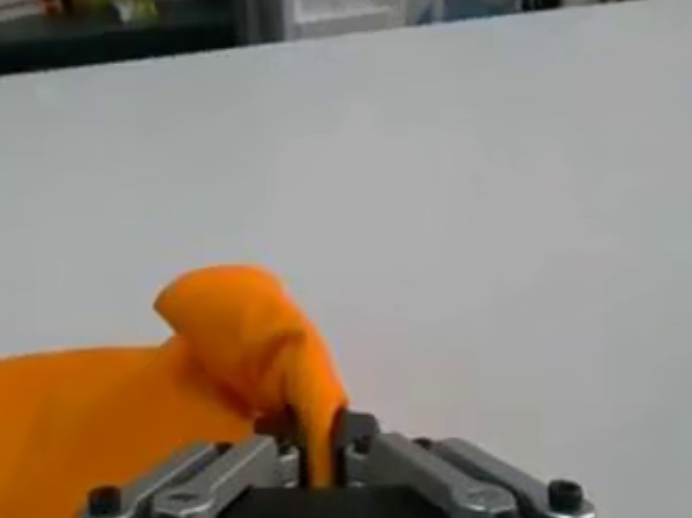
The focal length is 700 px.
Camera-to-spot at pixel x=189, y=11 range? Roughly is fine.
approximately 64 inches
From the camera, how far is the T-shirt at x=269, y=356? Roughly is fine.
approximately 10 inches
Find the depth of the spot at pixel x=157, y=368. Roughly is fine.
approximately 11 inches
